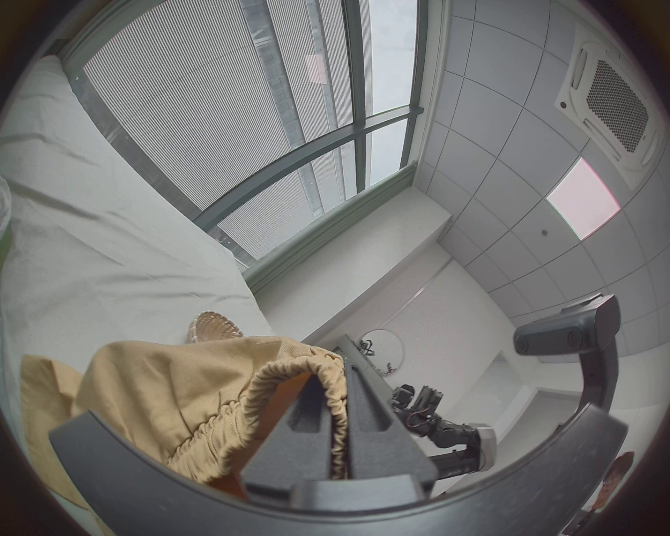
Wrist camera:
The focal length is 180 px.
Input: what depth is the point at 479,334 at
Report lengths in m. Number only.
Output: 2.279
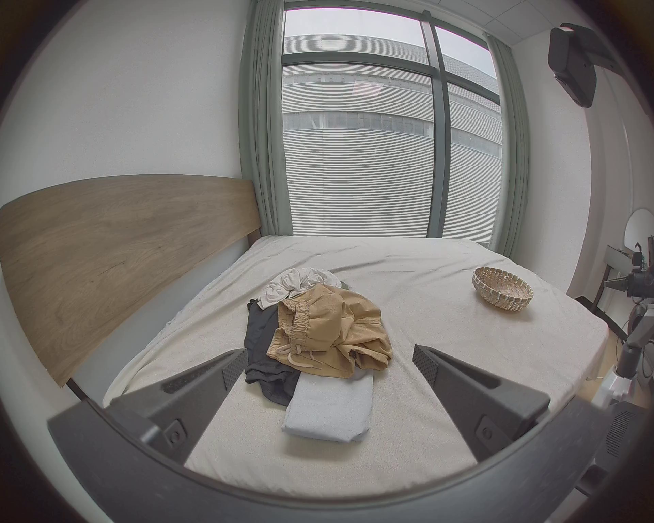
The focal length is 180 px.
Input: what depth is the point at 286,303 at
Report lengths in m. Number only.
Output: 0.485
